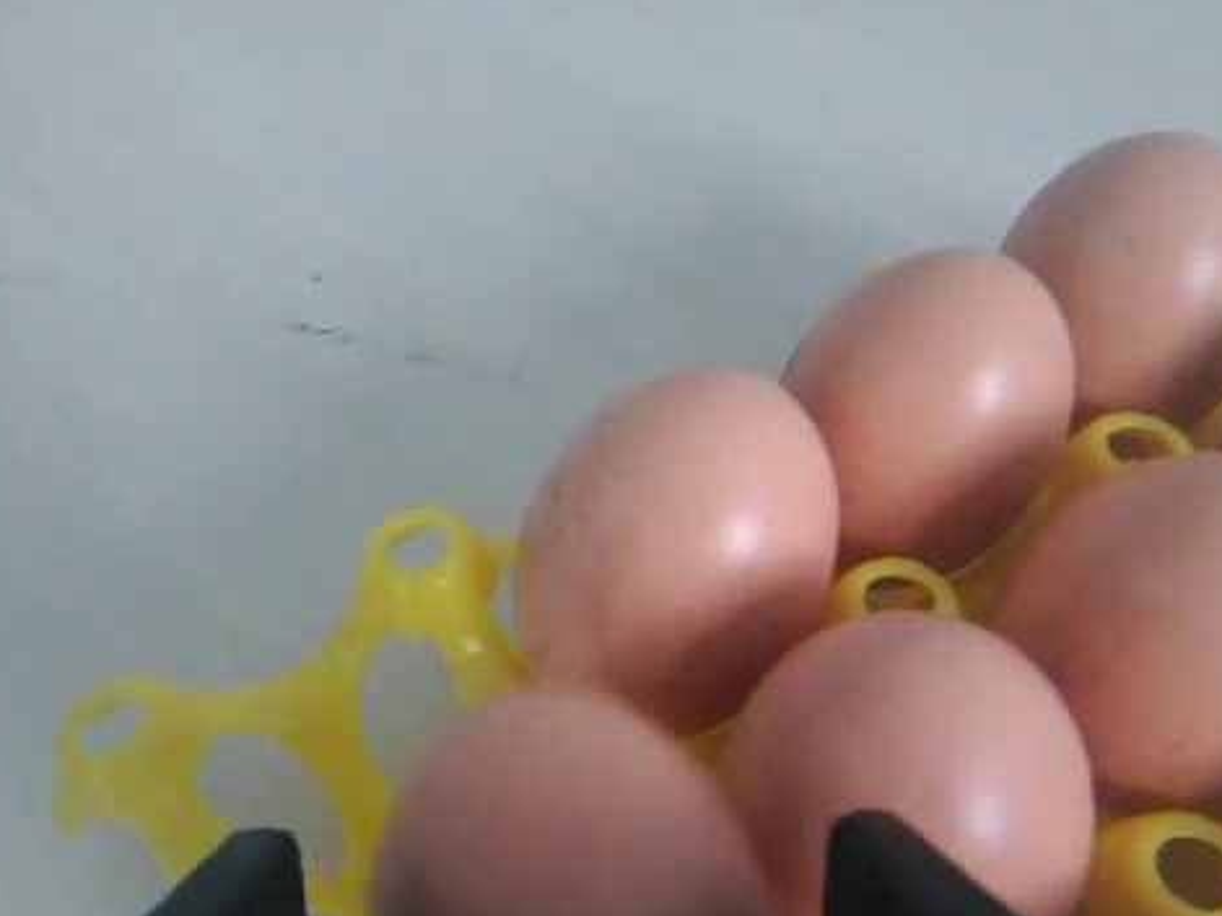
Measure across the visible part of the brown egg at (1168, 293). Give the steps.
Actual size ≈ 4.3 cm
Edges: (1101, 146), (1218, 403)
Apparent size = √((1218 − 1101)² + (403 − 146)²) = 282 px
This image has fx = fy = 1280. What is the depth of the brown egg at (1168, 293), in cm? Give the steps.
Depth = focal length × actual size ÷ apparent size = 1280 × 4.3 ÷ 282 = 19.5 cm
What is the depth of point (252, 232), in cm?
30.6
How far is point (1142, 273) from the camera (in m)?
0.19
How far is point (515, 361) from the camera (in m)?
0.28
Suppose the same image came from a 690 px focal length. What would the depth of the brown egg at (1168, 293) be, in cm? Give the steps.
Depth = focal length × actual size ÷ apparent size = 690 × 4.3 ÷ 282 = 10.5 cm
